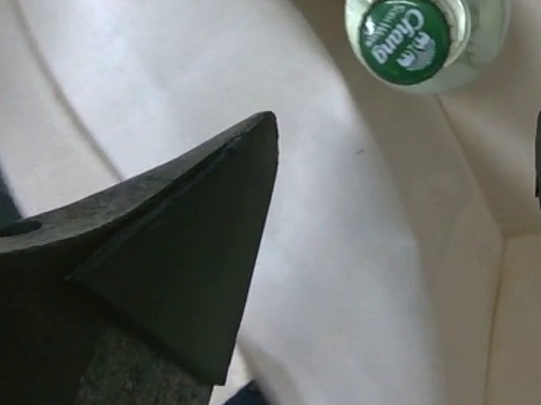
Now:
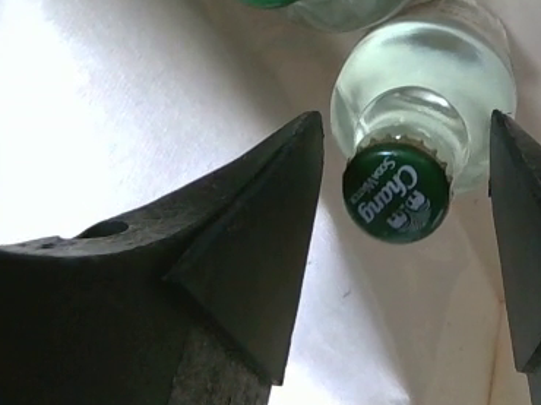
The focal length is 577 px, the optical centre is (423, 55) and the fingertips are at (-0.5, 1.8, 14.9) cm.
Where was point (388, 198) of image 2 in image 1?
[398, 39]
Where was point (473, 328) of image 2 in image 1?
[477, 252]
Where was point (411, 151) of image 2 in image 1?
out of view
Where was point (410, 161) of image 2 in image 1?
[416, 6]
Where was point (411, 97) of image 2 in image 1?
out of view
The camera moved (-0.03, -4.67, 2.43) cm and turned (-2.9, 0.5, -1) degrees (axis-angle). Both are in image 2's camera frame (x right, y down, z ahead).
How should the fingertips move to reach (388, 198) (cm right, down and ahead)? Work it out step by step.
Same point in image 1: (398, 39)
Lens distortion: small
Without the rotation = (398, 39) rotated by (2.9, -0.5, 1) degrees = (393, 9)
Shift in y = 9 - 198 = -189 px
Pixels from centre = 9 - 55 = -46 px
Depth = (focal length * move down - pixels from centre * move ahead) / shift = (577 * (-4.67) - (-46) * 2.43) / (-189) = (-2694.59 - (-111.78)) / (-189) = -2582.81 / (-189) = 13.7 cm
Right of the camera = (x - centre x) * depth / focal length = (388 - 423) * 13.7 / 577 = -0.8 cm
Down from the camera = (y - centre y) * depth / focal length = (198 - 55) * 13.7 / 577 = 3.4 cm
Offset = (right, down, depth) - fingertips = (-0.8, 3.4, 13.7) - (-0.5, 1.8, 14.9) = (-0.3, 1.6, -1.2) cm
If I closed now, would that point be between the fingertips? yes
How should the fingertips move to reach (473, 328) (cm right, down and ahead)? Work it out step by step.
Same point in image 1: (477, 252)
Lens distortion: small
Without the rotation = (477, 252) rotated by (2.9, -0.5, 1) degrees = (468, 221)
Shift in y = 221 - 328 = -107 px
Pixels from centre = 221 - 55 = 166 px
Depth = (focal length * move down - pixels from centre * move ahead) / shift = (577 * (-4.67) - 166 * 2.43) / (-107) = (-2694.59 - 403.38) / (-107) = -3097.97 / (-107) = 29.0 cm
Right of the camera = (x - centre x) * depth / focal length = (473 - 423) * 29.0 / 577 = 2.5 cm
Down from the camera = (y - centre y) * depth / focal length = (328 - 55) * 29.0 / 577 = 13.7 cm
Offset = (right, down, depth) - fingertips = (2.5, 13.7, 29.0) - (-0.5, 1.8, 14.9) = (3.0, 11.9, 14.1) cm
If I closed now, would that point be between the fingertips? no
